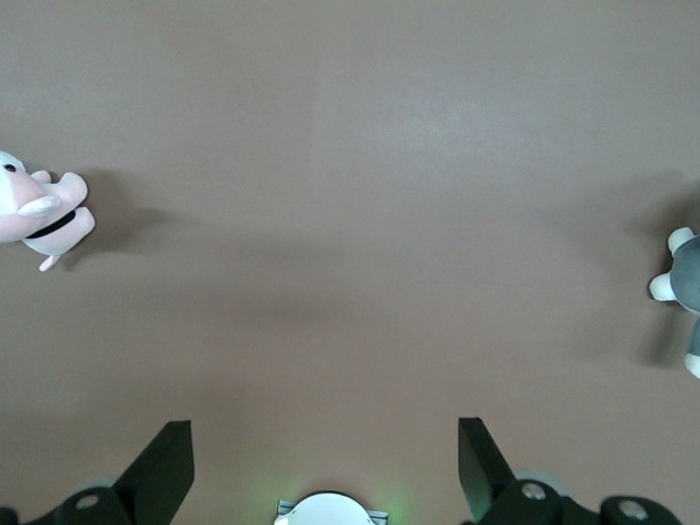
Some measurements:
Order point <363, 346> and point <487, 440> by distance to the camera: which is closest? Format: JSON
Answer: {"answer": "point <487, 440>"}
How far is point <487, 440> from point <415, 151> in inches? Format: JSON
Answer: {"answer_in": 21.6}
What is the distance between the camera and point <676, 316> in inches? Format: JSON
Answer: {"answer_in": 26.2}
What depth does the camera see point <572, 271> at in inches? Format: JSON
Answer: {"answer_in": 26.0}
